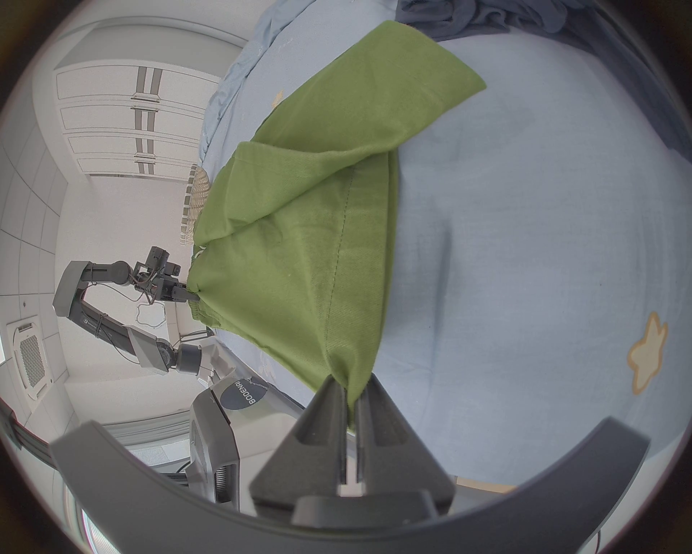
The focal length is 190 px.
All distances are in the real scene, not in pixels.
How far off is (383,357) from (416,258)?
6.5 centimetres

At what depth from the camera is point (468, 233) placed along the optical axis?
0.255ft

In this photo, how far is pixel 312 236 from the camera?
121 millimetres

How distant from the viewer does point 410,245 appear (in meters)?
0.10

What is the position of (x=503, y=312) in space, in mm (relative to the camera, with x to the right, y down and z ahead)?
(73, 16, 69)

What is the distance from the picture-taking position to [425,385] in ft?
0.31

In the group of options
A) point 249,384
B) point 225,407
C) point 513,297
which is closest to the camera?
point 513,297

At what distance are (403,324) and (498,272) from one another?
5.7cm

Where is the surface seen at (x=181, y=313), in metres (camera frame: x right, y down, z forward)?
(-2.641, 0.586, 2.394)

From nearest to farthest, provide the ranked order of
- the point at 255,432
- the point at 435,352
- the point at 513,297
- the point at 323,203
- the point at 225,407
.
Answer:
the point at 513,297 < the point at 435,352 < the point at 323,203 < the point at 255,432 < the point at 225,407

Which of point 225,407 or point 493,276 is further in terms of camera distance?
point 225,407

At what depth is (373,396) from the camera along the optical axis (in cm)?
6.8

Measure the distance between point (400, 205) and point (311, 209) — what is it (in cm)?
6.0

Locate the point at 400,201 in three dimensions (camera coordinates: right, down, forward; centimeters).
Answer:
(3.1, -4.3, 9.8)

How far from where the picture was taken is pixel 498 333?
0.07m

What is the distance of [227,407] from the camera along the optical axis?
0.20m

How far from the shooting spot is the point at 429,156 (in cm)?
8.6

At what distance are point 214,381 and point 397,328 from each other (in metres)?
0.49

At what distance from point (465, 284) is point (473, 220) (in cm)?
3.0

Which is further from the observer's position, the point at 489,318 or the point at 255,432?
the point at 255,432

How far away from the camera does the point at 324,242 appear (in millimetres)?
116

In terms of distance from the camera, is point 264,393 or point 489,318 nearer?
point 489,318

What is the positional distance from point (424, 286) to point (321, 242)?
6.7cm
